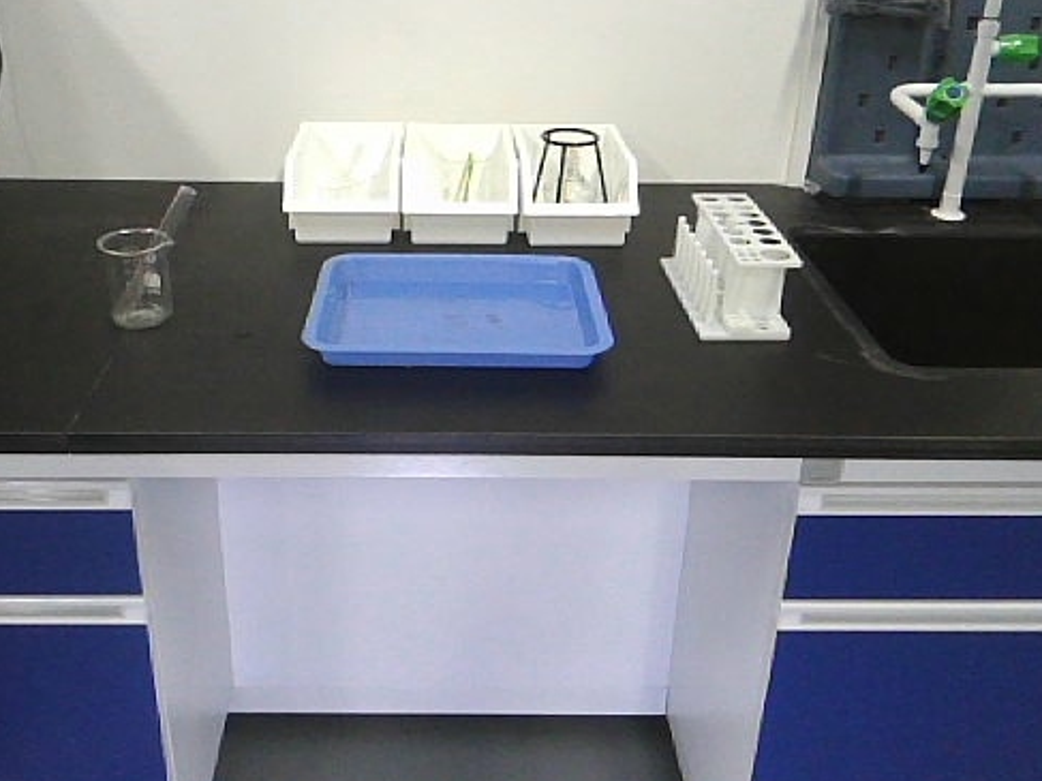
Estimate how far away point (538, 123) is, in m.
1.603
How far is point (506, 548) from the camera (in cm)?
150.6
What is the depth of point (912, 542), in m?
1.076
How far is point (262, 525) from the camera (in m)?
1.488
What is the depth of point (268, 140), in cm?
164.1
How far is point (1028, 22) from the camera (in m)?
1.502
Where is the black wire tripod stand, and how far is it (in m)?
(565, 138), 1.562 m
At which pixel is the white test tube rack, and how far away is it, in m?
(726, 270), 1.172 m
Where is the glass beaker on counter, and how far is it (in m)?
(140, 257), 1.201 m
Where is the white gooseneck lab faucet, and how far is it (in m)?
(931, 105), 1.274 m
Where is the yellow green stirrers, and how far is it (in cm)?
(465, 185), 156.4 cm
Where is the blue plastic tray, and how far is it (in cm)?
(366, 311), 123.9 cm
